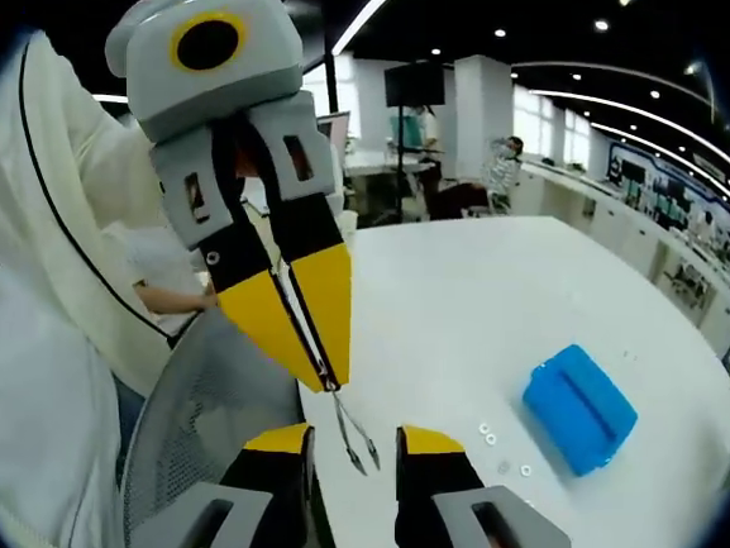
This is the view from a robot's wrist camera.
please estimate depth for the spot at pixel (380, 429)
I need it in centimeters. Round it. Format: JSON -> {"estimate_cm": 27}
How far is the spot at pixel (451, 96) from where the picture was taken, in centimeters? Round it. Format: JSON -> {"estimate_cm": 388}
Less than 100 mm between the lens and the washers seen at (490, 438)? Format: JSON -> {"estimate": false}
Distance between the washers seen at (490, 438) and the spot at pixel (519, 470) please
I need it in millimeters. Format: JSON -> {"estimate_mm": 58}
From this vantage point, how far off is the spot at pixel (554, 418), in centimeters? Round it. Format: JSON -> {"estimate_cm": 23}
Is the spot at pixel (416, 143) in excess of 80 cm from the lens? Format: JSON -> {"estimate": true}
